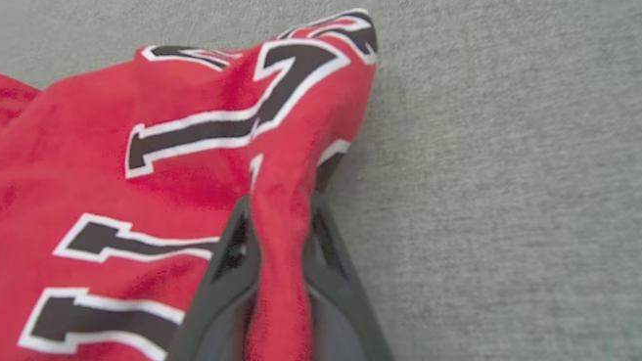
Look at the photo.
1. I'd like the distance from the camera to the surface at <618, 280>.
4.0 in, roughly.
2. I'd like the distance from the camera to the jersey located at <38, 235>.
4.8 in, roughly.
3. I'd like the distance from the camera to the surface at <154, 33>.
8.2 in, roughly.
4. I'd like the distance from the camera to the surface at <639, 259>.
4.0 in, roughly.
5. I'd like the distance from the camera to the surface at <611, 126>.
4.7 in, roughly.
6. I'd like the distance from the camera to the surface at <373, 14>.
6.7 in, roughly.
